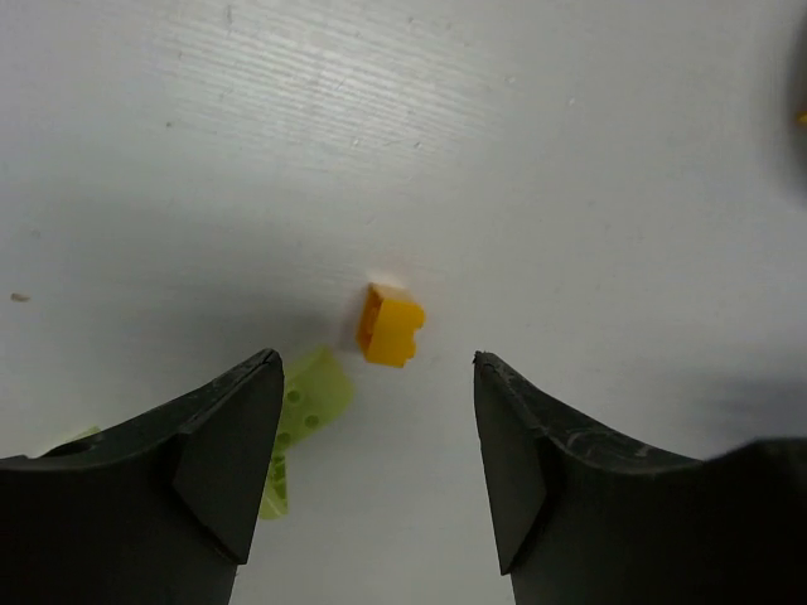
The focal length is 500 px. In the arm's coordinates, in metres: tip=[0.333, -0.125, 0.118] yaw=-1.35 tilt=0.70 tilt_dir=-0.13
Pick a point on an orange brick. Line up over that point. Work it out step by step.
Orange brick: pixel (388, 325)
Going straight down, the gripper lands at: (325, 293)
Offset right in the picture ≈ 0.024 m
Offset up in the picture ≈ -0.011 m
Picture right, in the arm's axes = (cos(yaw), sin(yaw)) = (cos(-1.35), sin(-1.35)) = (0.219, -0.976)
Picture up, in the arm's axes = (-sin(yaw), cos(yaw)) = (0.976, 0.219)
Move = offset right × picture right + offset up × picture up = 0.024 × (0.219, -0.976) + (-0.011) × (0.976, 0.219) = (-0.005, -0.026) m
Goal = tip + move = (0.333, -0.125) + (-0.005, -0.026) = (0.328, -0.151) m
Length of the move = √((-0.005)² + (-0.026)²) = 0.026 m
Lined up before moving (within 0.02 m)? 0.026 ≥ 0.02, so no
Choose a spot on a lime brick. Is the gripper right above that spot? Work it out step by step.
Lime brick: pixel (300, 410)
Going straight down, the gripper lands at: (325, 293)
Offset right in the picture ≈ -0.017 m
Offset up in the picture ≈ -0.053 m
Picture right, in the arm's axes = (cos(yaw), sin(yaw)) = (cos(-1.35), sin(-1.35)) = (0.219, -0.976)
Picture up, in the arm's axes = (-sin(yaw), cos(yaw)) = (0.976, 0.219)
Move = offset right × picture right + offset up × picture up = -0.017 × (0.219, -0.976) + (-0.053) × (0.976, 0.219) = (-0.055, 0.005) m
Goal = tip + move = (0.333, -0.125) + (-0.055, 0.005) = (0.278, -0.120) m
Length of the move = √((-0.055)² + 0.005²) = 0.055 m
Lined up (within 0.02 m)? 0.055 ≥ 0.02, so no
